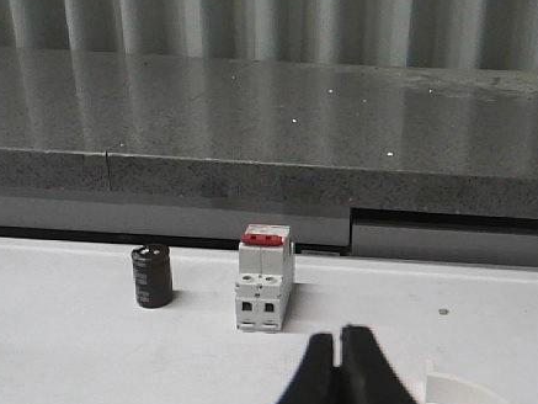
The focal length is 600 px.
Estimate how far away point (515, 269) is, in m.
0.583
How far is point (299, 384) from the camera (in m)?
0.091
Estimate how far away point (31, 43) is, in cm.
110.1
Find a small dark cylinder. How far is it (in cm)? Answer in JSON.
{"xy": [152, 256], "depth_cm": 48.8}
